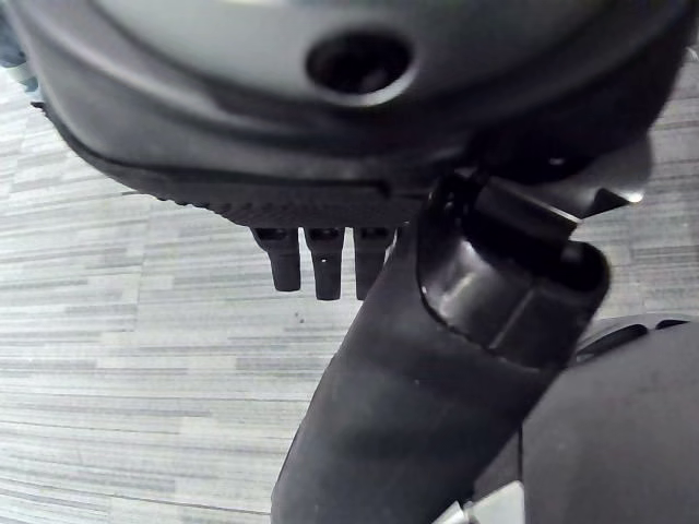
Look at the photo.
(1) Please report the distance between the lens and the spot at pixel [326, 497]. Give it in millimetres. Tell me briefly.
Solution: Around 104 millimeters.
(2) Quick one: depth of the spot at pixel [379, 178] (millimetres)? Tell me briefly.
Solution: Looks like 62 millimeters.
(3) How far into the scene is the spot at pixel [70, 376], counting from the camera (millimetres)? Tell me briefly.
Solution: It's 726 millimeters away.
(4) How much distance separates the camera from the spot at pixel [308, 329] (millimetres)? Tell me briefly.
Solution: Around 648 millimeters.
